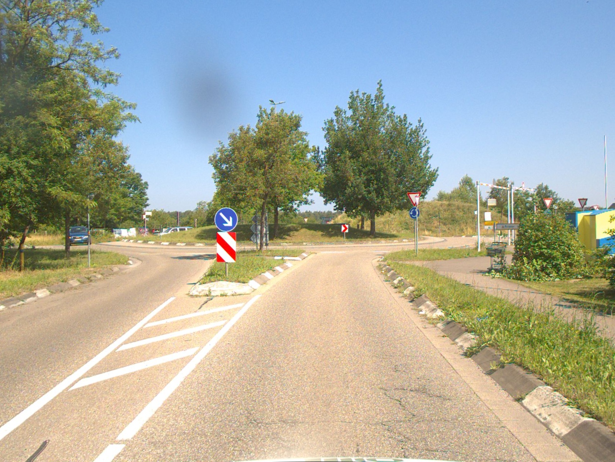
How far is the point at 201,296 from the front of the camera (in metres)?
13.9

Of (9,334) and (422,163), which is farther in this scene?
(422,163)

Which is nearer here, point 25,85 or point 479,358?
point 479,358

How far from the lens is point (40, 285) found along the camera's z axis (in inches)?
655

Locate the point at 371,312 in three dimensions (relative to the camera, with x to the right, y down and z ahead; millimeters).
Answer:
(1174, 1411, 11338)

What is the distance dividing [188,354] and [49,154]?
17.3m

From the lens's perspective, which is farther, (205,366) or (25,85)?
(25,85)

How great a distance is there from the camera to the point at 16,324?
1075cm

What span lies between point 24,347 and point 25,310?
4.91 m

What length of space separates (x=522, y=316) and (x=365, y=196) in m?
37.5

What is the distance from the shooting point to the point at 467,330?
28.1ft

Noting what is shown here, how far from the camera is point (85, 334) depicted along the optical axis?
9225mm

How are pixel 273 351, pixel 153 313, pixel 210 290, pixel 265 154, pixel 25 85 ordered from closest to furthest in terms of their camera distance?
1. pixel 273 351
2. pixel 153 313
3. pixel 210 290
4. pixel 25 85
5. pixel 265 154

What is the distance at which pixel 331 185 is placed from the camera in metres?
48.2

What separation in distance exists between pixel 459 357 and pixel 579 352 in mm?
1385

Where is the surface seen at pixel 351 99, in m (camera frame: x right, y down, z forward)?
(3.59, -10.26, 50.97)

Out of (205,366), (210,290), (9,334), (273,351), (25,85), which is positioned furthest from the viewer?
(25,85)

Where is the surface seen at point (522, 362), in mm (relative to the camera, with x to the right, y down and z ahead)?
(2258, 1310, 6457)

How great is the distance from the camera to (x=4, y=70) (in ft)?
68.9

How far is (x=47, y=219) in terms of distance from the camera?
85.3 feet

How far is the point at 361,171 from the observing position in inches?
1885

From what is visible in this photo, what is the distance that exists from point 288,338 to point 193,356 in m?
1.67

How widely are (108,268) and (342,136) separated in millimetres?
29592
